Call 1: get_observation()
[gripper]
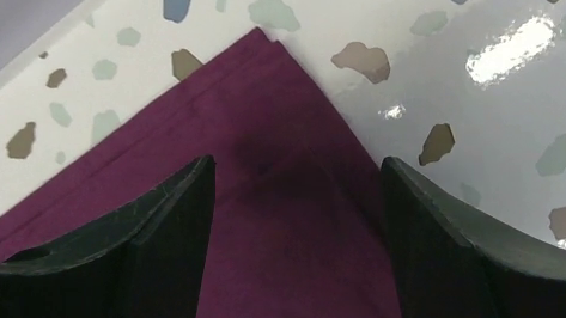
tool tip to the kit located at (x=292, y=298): 5.0 cm
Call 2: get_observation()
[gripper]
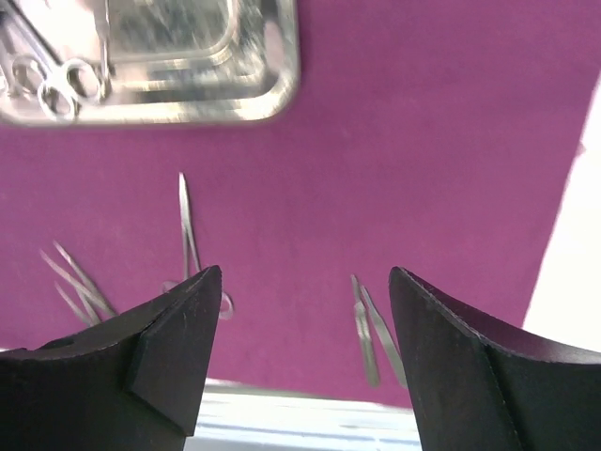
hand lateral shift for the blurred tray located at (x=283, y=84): left: 1.4 cm
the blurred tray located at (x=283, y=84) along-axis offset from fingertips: 13.1 cm
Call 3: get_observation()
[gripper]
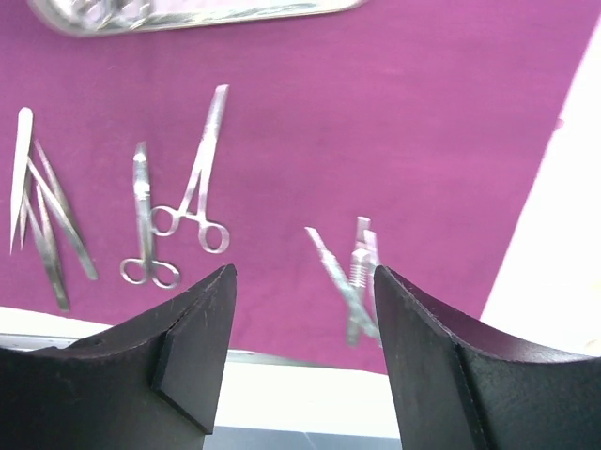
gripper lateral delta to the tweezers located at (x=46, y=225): left: 23.8 cm
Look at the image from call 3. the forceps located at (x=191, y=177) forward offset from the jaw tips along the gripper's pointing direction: 15.1 cm
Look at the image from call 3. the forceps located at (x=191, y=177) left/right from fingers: left: 9.6 cm
